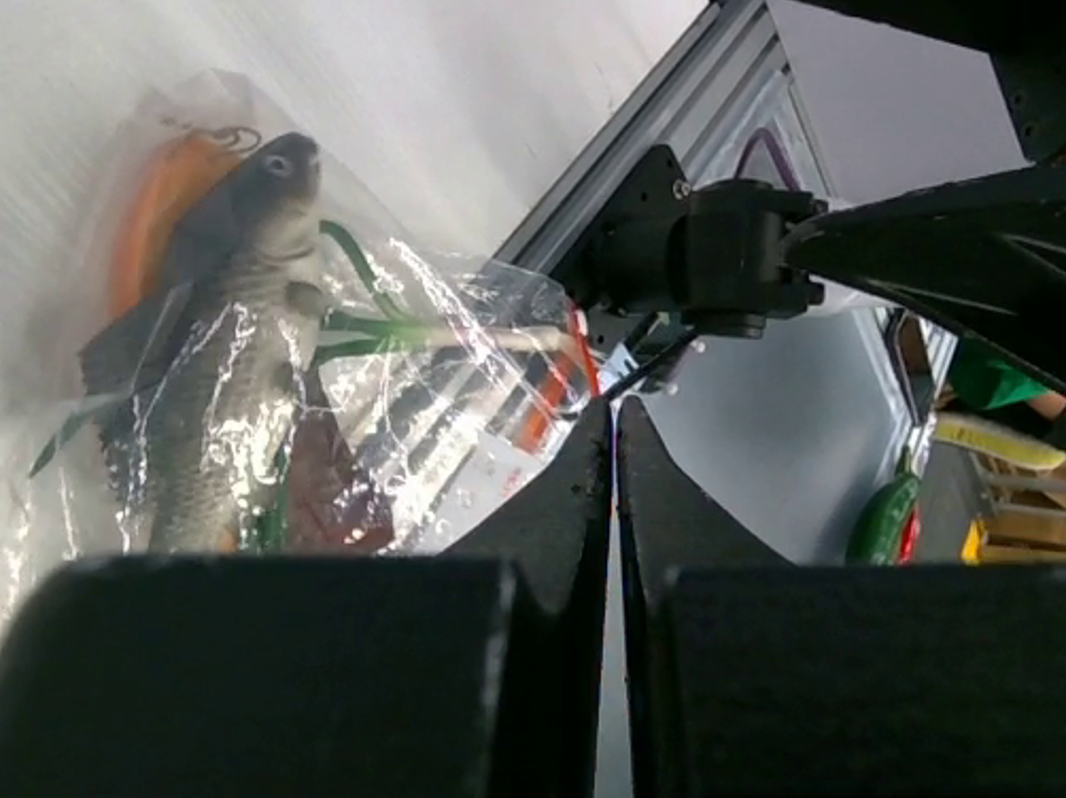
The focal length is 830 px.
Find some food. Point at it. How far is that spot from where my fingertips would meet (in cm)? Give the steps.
Where the fingertips would meet: at (605, 396), depth ≈ 14.9 cm
Food: at (200, 370), depth ≈ 32.0 cm
Ahead = object depth − fingertip depth = 32.0 − 14.9 = 17.1 cm
Right of the fingertips ≈ -15.9 cm
Down from the fingertips ≈ 1.1 cm
Total distance = √(ahead² + right² + down²) = √(17.1² + (-15.9)² + 1.1²) = 23.4 cm
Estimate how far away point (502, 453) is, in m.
0.476
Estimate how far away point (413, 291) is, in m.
0.431
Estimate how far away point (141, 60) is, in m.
0.337
